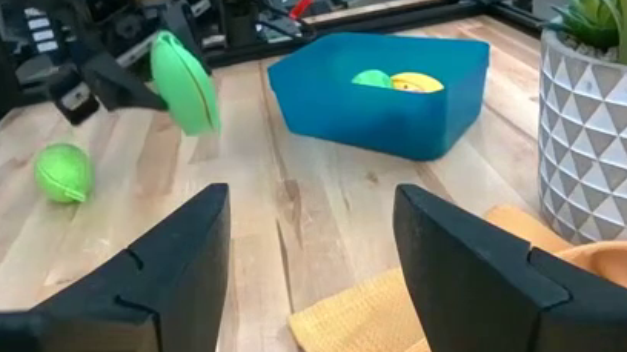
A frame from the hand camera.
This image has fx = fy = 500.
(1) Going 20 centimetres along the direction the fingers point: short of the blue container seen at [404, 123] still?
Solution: Yes.
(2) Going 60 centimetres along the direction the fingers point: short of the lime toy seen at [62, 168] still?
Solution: No.
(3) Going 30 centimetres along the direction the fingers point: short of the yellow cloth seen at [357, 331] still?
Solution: No.
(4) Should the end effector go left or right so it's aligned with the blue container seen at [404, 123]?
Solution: right
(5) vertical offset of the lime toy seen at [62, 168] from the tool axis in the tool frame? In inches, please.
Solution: down by 5.7
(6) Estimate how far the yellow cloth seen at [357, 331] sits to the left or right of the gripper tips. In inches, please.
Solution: right by 1.3
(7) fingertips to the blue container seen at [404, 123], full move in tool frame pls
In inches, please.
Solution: right by 3.7, down by 3.6 and forward by 11.4
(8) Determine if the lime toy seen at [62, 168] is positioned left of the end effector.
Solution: Yes.
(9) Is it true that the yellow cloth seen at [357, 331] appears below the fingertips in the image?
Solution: Yes.
